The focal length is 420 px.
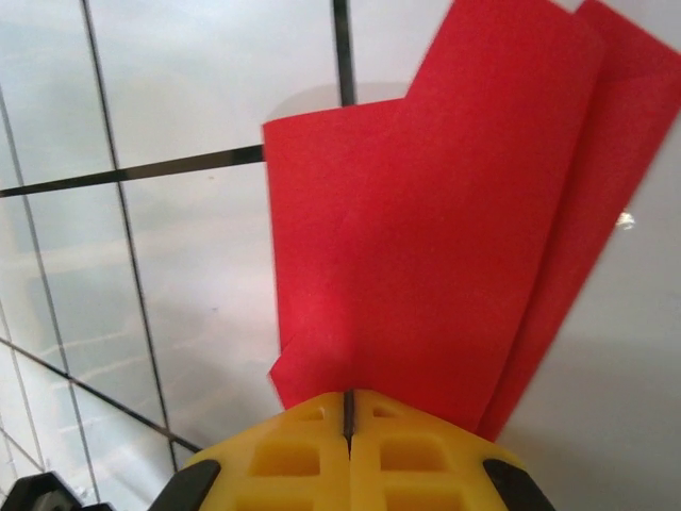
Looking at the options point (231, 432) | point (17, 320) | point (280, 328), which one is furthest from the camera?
point (17, 320)

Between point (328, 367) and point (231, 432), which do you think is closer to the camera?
point (328, 367)

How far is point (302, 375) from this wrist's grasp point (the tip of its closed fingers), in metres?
0.01

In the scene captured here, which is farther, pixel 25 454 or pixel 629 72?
pixel 25 454

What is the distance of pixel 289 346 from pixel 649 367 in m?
0.07

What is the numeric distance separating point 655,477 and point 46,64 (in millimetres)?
215

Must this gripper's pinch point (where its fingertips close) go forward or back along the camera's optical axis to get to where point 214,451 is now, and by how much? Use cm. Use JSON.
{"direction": "back", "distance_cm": 2.7}

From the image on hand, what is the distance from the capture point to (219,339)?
127mm

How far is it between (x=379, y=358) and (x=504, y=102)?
51mm

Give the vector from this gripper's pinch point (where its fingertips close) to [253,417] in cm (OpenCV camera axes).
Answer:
(-2.8, 1.3, 3.2)

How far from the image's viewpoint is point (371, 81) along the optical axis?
78mm

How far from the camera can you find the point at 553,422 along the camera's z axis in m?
0.07

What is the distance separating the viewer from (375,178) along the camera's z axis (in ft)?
0.25

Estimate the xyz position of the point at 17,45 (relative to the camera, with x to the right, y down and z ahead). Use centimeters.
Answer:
(-13.2, -8.8, 17.0)

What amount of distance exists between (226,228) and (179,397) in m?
0.07

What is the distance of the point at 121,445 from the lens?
19.9 centimetres

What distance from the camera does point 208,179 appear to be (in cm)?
11.4

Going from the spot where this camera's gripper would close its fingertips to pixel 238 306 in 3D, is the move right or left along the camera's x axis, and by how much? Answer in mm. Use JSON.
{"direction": "left", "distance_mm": 30}

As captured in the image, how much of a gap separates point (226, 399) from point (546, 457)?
0.09 m

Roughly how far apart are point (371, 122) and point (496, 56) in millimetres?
25

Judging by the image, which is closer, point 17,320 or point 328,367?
point 328,367

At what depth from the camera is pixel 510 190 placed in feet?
0.21

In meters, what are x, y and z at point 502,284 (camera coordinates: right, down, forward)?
(0.026, 0.004, 0.067)

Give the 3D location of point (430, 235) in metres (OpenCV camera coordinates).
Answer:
(0.015, -0.004, 0.072)

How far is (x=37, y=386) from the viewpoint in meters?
0.27

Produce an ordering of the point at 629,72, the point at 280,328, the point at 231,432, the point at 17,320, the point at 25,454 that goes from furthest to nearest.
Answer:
the point at 25,454 → the point at 17,320 → the point at 231,432 → the point at 280,328 → the point at 629,72

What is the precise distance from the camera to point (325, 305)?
89 mm
